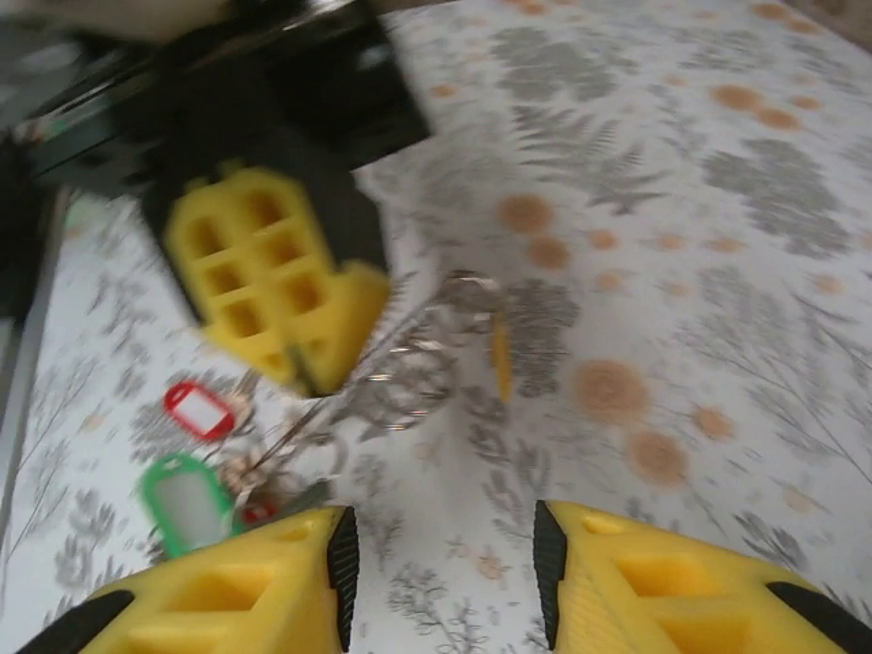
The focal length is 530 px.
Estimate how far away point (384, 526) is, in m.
0.248
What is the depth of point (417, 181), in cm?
39.9
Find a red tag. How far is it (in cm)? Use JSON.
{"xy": [199, 410], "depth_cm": 28.7}
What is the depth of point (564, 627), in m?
0.075
